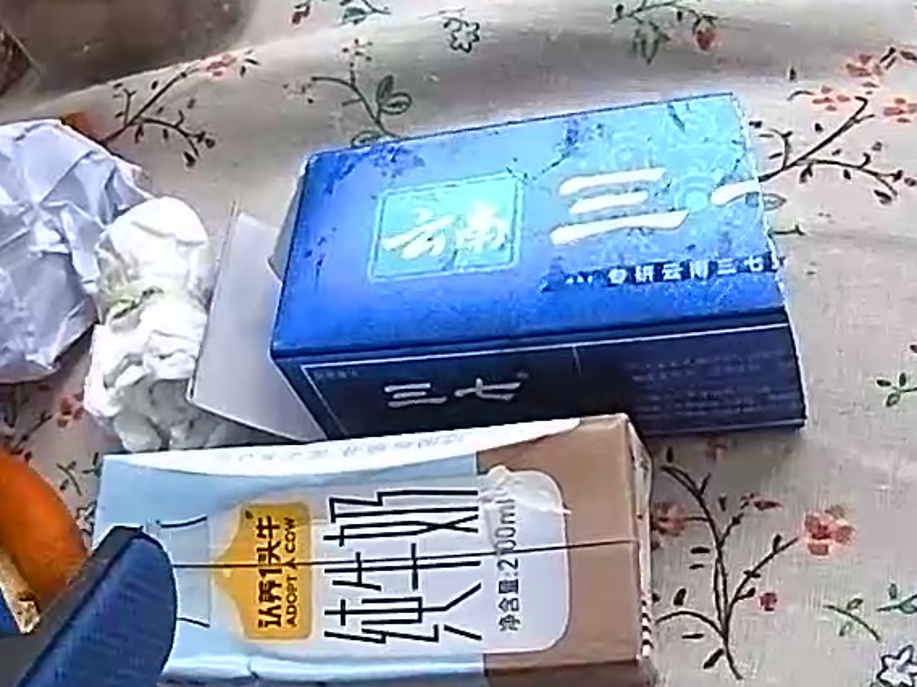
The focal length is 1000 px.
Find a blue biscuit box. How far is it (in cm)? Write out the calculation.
Position in the image: (569, 262)
Endpoints: (275, 326), (775, 255)
Size in pixels = √((775 − 275)² + (326 − 255)²) = 505 px
True size ≈ 10.2 cm
Depth = focal length × true size ÷ size in pixels = 1000 × 10.2 ÷ 505 = 20.2 cm
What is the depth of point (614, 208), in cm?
20.0
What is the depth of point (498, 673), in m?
0.16
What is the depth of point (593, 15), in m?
0.27
